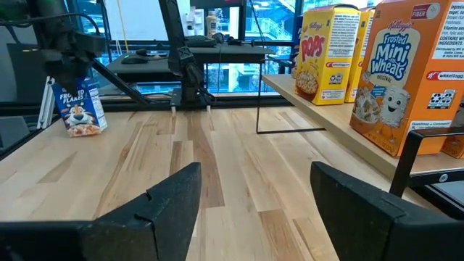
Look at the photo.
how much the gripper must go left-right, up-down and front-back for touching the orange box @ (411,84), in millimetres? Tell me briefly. 124 millimeters to the right, 26 millimeters up and 84 millimeters forward to reach the orange box @ (411,84).
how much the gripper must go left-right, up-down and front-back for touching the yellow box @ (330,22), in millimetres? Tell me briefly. 103 millimeters to the right, 79 millimeters up and 215 millimeters forward to reach the yellow box @ (330,22).
